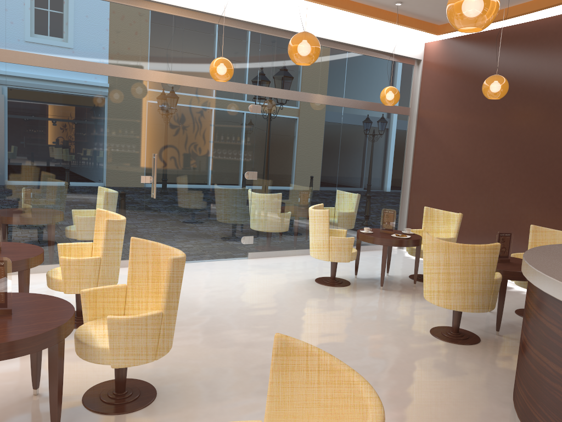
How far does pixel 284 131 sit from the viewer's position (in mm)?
7613

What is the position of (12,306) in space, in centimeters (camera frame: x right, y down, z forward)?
(-161, 57, 292)

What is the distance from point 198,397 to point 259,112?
487 centimetres

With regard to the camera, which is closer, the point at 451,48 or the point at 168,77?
the point at 168,77

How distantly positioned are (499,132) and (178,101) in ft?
15.9

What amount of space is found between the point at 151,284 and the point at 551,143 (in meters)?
5.89

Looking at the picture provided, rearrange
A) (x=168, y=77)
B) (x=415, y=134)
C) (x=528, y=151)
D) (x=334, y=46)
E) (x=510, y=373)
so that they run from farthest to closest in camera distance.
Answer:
1. (x=415, y=134)
2. (x=334, y=46)
3. (x=528, y=151)
4. (x=168, y=77)
5. (x=510, y=373)

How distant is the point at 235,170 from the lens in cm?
727

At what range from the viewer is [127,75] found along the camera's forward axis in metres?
6.27

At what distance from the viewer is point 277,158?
7620 millimetres

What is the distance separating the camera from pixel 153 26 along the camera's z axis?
6362mm

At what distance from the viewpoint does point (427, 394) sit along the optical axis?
359cm

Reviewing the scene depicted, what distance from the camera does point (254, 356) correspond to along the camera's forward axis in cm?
404

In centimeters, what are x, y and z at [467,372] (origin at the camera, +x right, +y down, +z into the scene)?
(154, 133, 402)

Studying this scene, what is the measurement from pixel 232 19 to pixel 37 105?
288 centimetres

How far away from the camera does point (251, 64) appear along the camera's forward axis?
7160 millimetres

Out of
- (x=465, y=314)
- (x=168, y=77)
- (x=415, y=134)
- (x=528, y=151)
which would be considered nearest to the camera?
(x=465, y=314)

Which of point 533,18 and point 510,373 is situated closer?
point 510,373

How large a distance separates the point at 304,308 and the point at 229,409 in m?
2.26

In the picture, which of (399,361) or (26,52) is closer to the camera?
(399,361)

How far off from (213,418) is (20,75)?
466 centimetres

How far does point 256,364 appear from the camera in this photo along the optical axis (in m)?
3.91

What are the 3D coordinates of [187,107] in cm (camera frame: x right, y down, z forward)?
(-130, -143, 675)
